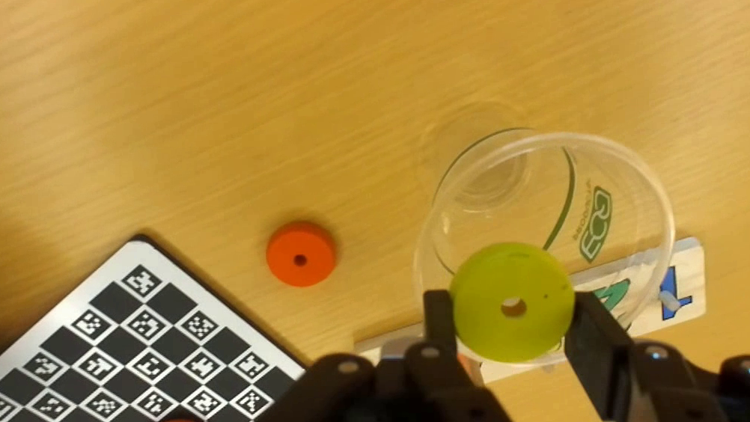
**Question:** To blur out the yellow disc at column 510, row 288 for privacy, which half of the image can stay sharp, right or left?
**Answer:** left

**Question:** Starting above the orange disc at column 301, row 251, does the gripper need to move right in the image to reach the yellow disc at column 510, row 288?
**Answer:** yes

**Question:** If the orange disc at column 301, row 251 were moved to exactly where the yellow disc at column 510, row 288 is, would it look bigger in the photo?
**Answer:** yes

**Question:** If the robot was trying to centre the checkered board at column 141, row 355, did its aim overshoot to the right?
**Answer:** yes

